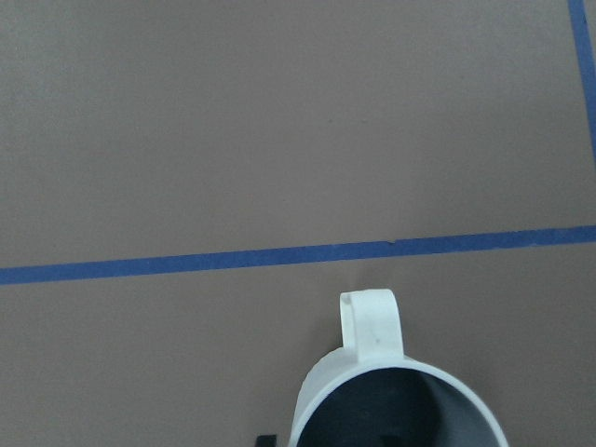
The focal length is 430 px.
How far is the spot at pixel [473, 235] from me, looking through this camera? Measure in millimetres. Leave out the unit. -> 261
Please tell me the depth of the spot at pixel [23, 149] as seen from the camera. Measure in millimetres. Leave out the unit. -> 275
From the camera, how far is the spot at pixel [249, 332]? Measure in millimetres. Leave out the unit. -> 256
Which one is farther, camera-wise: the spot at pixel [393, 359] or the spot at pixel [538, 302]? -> spot at pixel [538, 302]
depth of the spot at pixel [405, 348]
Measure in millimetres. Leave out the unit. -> 252
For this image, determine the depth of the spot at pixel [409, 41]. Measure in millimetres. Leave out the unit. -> 279
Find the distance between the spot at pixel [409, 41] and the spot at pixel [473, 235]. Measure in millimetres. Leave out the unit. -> 130
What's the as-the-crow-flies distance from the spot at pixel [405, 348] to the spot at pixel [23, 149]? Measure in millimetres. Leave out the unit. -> 267
